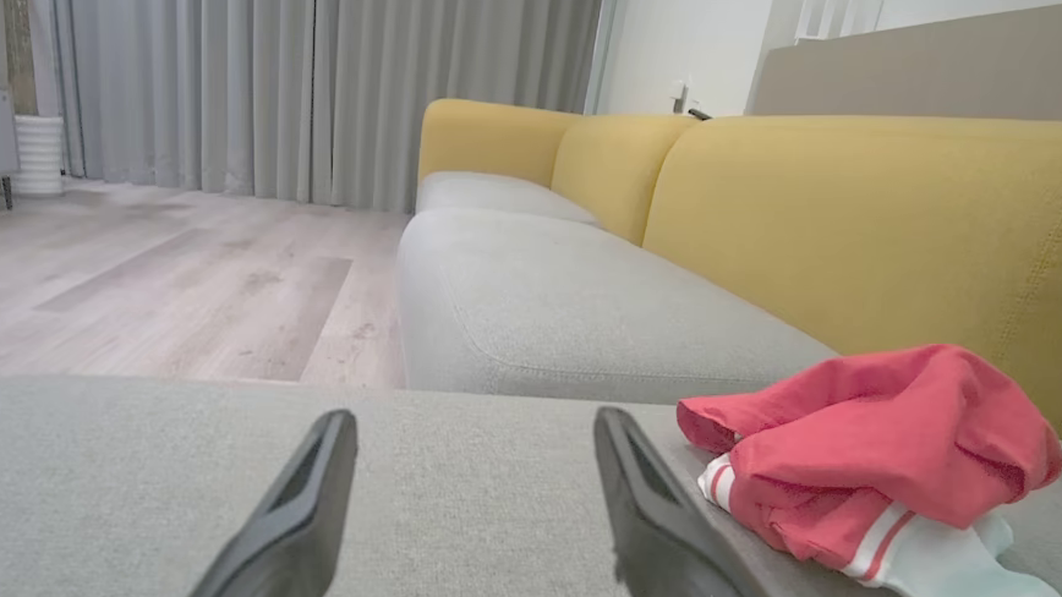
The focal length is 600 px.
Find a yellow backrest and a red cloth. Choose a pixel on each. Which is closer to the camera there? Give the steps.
Yellow backrest: pixel (1017, 239), depth ~ 63.8 cm
Red cloth: pixel (908, 428), depth ~ 26.1 cm
Comparison: 26.1 < 63.8
Closer to the camera: red cloth
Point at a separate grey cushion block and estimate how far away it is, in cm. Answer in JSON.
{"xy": [549, 312], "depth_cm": 74.6}
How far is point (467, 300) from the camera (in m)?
0.82
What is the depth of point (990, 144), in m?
0.70
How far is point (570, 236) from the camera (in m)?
1.25
